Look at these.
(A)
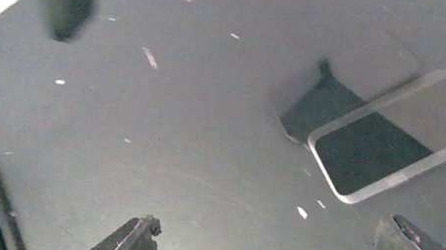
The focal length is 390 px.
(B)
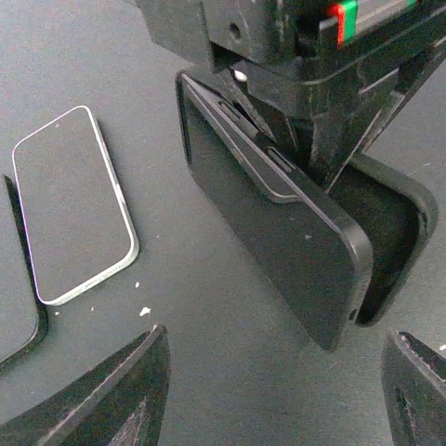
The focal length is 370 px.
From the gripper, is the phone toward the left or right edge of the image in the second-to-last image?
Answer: right
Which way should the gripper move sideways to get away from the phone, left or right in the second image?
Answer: right
